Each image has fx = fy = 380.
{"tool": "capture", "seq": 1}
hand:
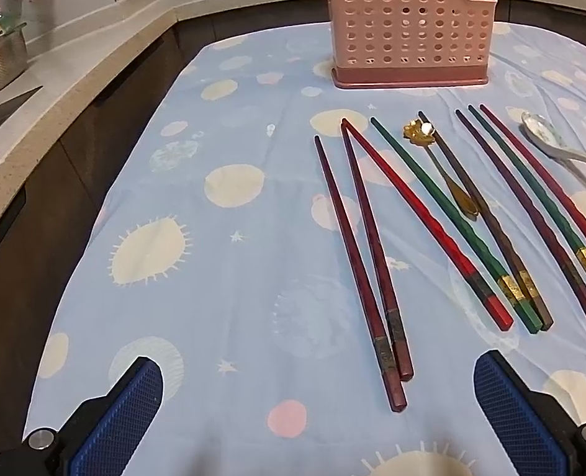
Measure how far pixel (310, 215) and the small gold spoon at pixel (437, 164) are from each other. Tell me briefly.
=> Roughly 11.3 centimetres in a straight line.
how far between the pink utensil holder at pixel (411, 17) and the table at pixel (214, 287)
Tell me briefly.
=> ~31.8 centimetres
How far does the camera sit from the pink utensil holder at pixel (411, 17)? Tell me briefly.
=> Estimated at 32.7 centimetres.
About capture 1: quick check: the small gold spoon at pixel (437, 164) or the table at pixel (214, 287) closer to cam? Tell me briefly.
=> That's the table.
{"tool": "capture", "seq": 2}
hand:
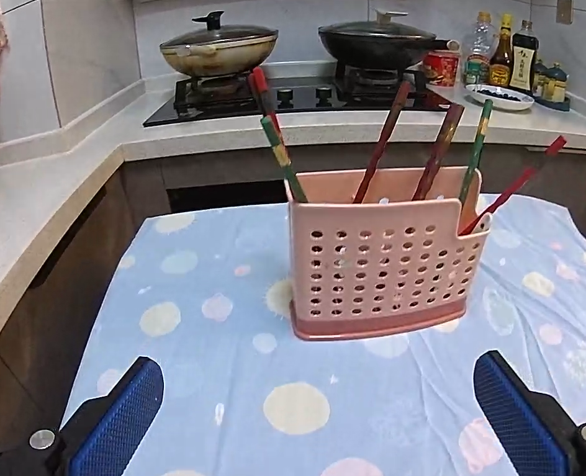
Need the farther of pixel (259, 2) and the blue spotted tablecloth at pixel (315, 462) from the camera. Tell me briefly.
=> Pixel (259, 2) is deeper.
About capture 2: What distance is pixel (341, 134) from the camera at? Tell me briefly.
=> It's 73.8 centimetres away.
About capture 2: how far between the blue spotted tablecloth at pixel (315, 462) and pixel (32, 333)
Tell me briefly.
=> Roughly 40.2 centimetres in a straight line.
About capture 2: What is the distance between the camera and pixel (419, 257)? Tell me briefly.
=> Maybe 31.2 centimetres.
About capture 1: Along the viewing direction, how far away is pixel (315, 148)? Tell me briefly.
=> It's roughly 31.7 centimetres from the lens.
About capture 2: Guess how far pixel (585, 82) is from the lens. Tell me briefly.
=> Somewhere near 86.7 centimetres.
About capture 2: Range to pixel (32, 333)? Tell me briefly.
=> It's about 41.4 centimetres away.
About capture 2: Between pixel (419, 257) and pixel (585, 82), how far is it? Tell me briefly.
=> About 110.3 centimetres, straight-line.
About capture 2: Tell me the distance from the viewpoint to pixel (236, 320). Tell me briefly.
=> I'd estimate 37.8 centimetres.
